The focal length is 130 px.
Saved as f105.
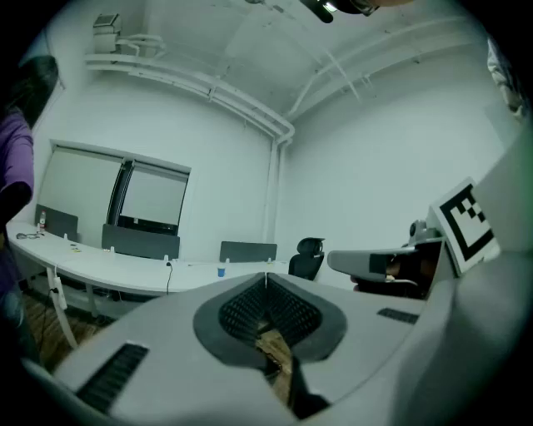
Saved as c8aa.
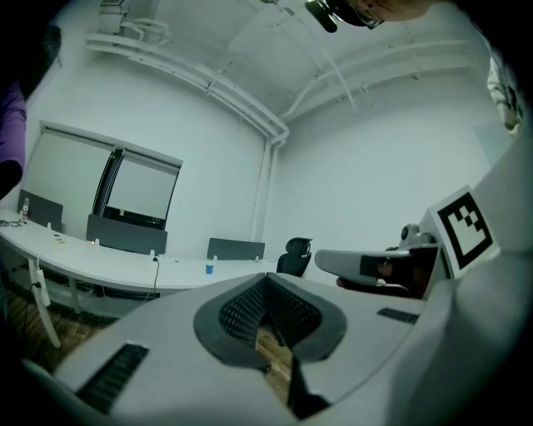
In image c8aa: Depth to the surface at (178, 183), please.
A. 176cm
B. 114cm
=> B
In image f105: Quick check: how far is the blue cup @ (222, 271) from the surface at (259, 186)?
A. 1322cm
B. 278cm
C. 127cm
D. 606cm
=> C
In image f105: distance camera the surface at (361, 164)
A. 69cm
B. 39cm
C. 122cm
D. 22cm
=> C
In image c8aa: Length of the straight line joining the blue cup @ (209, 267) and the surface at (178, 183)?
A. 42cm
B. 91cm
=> B
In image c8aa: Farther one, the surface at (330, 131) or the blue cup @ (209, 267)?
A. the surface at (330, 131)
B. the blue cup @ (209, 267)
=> A
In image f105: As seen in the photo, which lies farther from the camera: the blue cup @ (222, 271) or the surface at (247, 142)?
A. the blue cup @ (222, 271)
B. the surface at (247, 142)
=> B
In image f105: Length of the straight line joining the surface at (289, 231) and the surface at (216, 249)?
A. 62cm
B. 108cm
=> B
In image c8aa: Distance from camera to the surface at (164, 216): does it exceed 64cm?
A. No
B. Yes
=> B
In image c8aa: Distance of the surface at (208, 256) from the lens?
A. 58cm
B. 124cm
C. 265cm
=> B
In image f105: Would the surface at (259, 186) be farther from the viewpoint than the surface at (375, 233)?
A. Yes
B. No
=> A
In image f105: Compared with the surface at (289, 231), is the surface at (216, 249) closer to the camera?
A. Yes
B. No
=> A
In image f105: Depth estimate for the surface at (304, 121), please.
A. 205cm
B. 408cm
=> A
